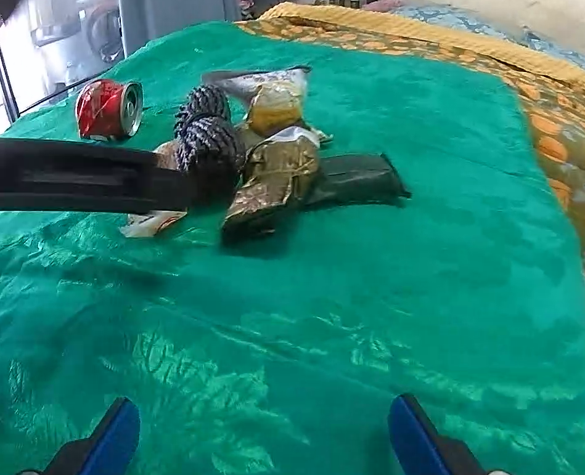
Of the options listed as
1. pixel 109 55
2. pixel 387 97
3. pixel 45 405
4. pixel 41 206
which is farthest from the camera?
pixel 109 55

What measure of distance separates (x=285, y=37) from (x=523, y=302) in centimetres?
82.0

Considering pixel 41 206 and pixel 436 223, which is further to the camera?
pixel 436 223

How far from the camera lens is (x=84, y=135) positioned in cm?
29.2

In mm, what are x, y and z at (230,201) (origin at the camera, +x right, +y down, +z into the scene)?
(-37, -22, 224)

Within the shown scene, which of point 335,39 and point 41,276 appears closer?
point 41,276

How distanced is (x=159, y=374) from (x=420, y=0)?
7.426 feet

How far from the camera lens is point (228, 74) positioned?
28.5 centimetres

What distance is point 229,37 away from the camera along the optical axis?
2.250 ft

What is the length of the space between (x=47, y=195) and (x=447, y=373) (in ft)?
0.493

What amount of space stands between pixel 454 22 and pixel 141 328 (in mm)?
1964

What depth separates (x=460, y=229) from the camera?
21.4 cm

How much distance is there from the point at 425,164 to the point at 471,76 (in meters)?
0.406

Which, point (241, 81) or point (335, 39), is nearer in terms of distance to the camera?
point (241, 81)

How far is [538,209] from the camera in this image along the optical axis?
24.1 cm

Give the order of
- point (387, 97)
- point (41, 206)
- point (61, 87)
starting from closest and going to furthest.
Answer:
point (41, 206), point (387, 97), point (61, 87)

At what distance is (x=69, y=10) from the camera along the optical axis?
6.691 ft

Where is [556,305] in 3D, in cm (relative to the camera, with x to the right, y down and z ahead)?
(13.6, 2.7, 15.8)

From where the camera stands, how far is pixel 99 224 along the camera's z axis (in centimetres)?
21.0

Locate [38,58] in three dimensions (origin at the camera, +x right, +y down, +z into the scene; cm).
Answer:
(-189.0, -151.9, 224.4)

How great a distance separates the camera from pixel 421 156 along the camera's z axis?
29.5 centimetres

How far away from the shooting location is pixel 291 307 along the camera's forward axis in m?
0.159

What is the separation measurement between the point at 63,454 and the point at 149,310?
0.088 m
